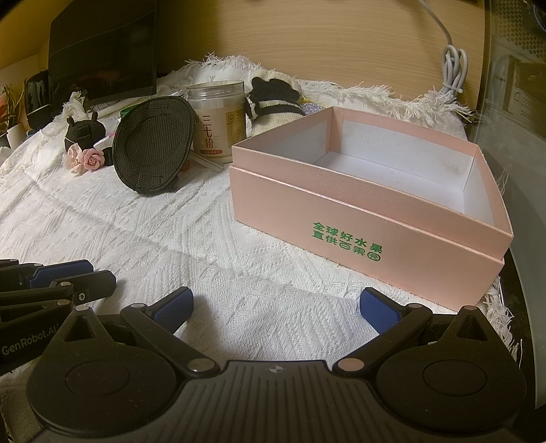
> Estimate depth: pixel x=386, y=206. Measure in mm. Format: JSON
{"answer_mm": 126}
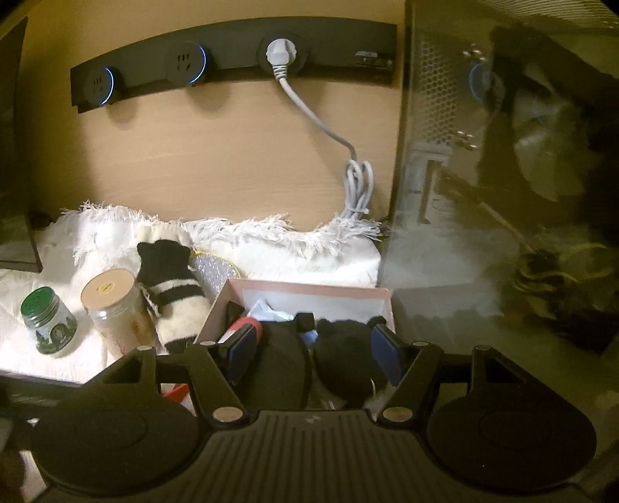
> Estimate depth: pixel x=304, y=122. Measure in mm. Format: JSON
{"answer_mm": 357}
